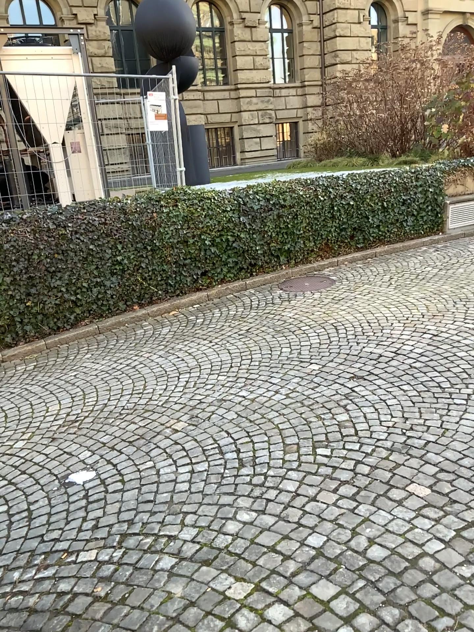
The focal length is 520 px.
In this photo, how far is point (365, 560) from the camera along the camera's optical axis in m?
2.17

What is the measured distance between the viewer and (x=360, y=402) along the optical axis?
369 centimetres

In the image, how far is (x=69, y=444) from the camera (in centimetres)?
372

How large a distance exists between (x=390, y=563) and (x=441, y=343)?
278 centimetres

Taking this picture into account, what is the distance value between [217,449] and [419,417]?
1315mm

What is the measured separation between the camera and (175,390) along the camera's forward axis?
173 inches

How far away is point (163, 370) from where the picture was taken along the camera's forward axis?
4863 millimetres

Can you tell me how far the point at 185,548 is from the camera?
7.89 feet

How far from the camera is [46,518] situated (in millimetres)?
2867

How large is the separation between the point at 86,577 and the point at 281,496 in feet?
3.29

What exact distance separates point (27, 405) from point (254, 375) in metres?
1.98

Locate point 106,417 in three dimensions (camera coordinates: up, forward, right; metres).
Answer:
(-0.84, 4.08, -1.01)

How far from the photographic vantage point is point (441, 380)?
12.8 ft

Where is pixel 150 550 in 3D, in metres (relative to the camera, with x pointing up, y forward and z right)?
(-1.12, 2.43, -0.40)

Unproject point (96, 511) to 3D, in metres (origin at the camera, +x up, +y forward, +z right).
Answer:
(-1.10, 2.85, -0.76)

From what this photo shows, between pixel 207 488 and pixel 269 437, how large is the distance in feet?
2.09

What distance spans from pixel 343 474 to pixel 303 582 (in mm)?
830

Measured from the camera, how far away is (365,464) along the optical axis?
290 cm
